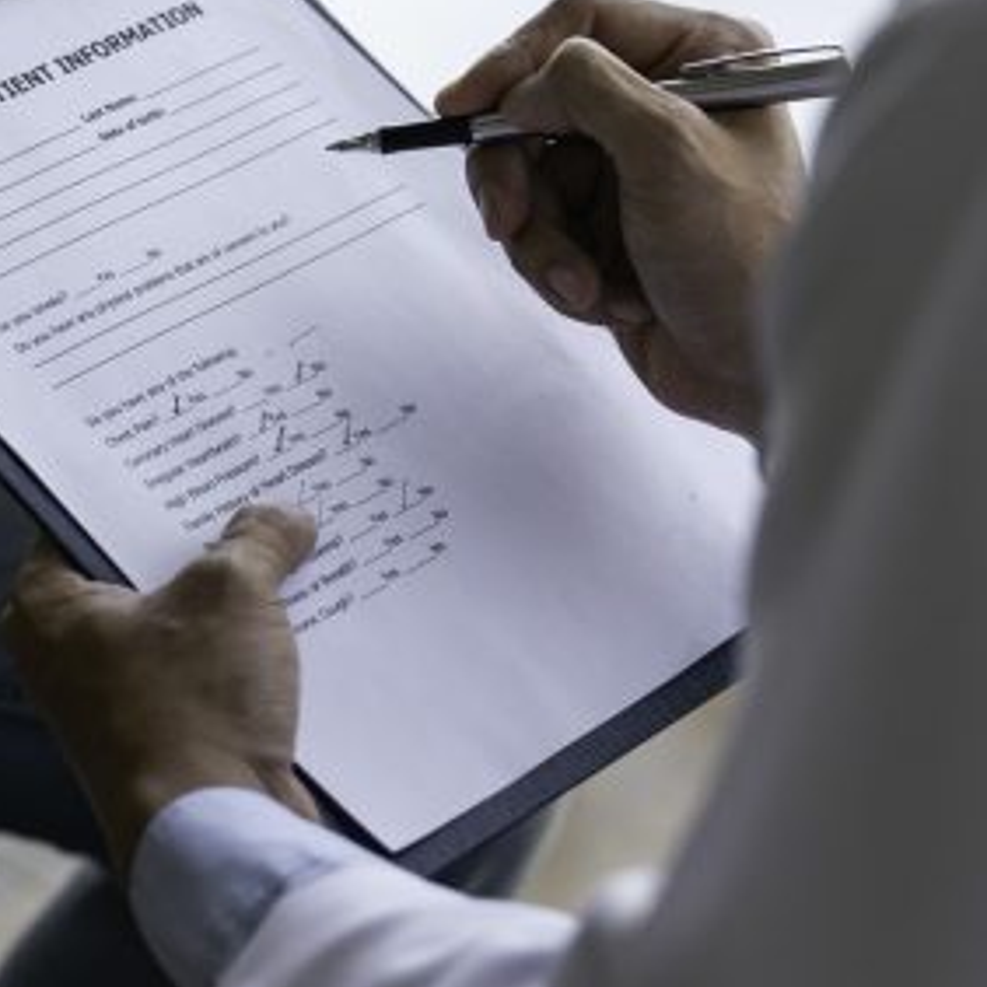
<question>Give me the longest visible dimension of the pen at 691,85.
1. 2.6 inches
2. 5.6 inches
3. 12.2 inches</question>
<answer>2. 5.6 inches</answer>
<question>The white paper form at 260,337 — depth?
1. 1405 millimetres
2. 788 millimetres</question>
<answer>1. 1405 millimetres</answer>
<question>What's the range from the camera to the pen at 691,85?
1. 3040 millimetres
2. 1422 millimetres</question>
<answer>2. 1422 millimetres</answer>
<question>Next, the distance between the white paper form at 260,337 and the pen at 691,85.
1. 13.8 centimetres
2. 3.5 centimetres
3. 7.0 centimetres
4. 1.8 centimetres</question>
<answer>1. 13.8 centimetres</answer>
